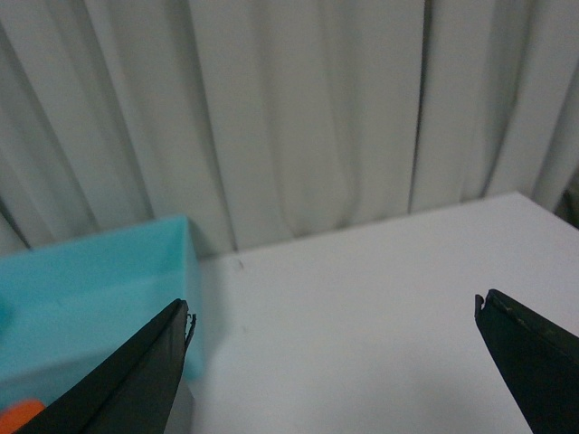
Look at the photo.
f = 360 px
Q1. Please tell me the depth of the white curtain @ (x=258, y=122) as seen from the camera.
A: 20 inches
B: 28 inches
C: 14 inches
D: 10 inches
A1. A

